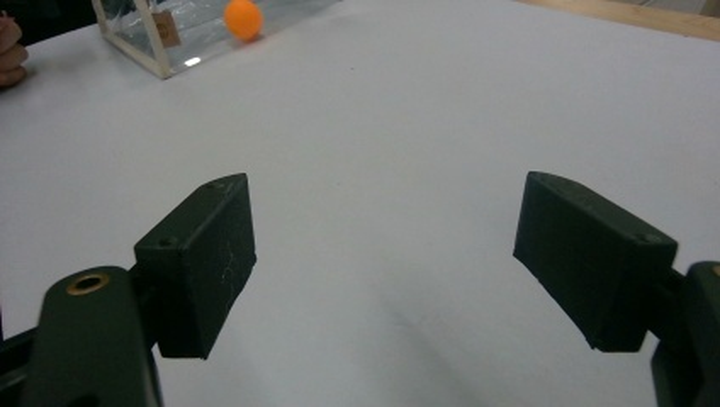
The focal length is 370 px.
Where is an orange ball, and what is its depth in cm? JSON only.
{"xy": [241, 29], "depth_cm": 39.7}
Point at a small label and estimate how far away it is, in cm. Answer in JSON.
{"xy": [163, 17], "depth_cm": 35.1}
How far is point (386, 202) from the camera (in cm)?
21.7
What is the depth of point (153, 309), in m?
0.069
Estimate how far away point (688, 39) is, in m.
0.293
